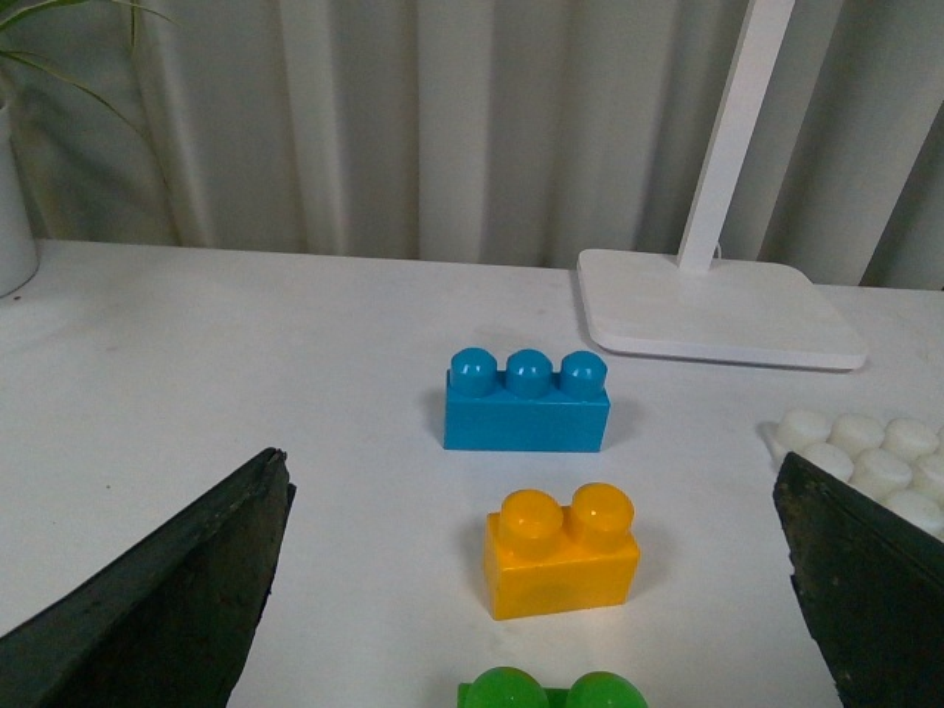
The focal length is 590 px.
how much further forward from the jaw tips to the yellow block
approximately 3.7 in
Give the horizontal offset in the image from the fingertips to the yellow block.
0.9 in right
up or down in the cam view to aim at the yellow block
down
